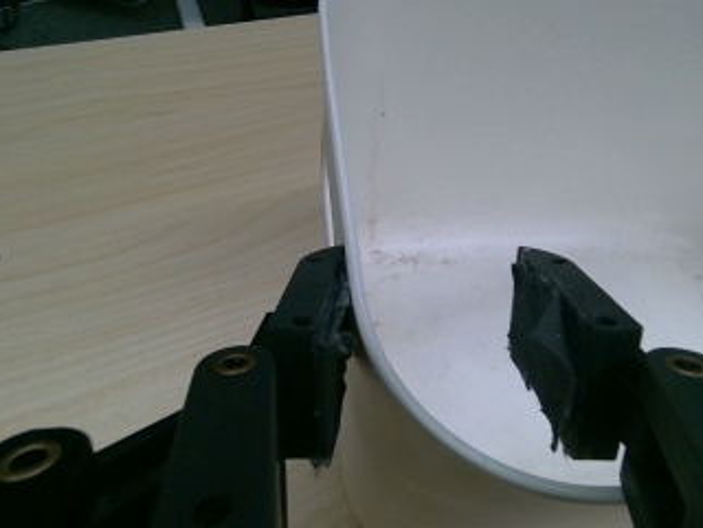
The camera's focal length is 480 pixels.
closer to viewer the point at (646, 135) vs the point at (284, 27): The point at (646, 135).
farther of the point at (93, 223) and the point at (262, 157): The point at (262, 157).
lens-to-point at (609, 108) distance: 240 mm.
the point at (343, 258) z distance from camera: 100 mm.
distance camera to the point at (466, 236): 272 mm.
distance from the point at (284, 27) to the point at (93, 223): 277 mm.
